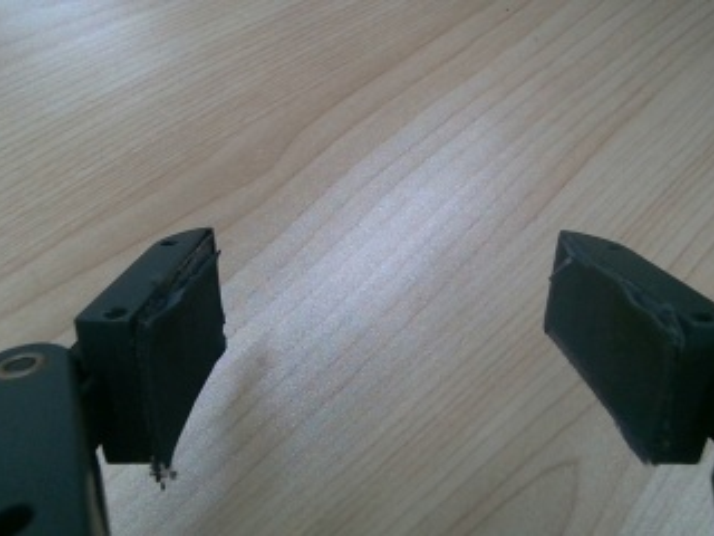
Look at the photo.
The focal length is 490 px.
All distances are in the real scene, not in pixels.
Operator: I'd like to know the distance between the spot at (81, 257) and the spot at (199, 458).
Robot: 6.8 cm
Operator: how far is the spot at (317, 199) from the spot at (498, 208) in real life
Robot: 5.9 cm
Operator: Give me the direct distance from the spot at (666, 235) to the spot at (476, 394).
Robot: 8.7 cm
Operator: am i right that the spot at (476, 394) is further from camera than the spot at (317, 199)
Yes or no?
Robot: No
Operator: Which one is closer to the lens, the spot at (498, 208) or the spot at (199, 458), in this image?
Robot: The spot at (199, 458)
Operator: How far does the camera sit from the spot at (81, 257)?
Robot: 14.1 cm
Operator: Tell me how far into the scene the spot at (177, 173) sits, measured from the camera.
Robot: 15.5 cm
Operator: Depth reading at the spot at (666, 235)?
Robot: 16.0 cm
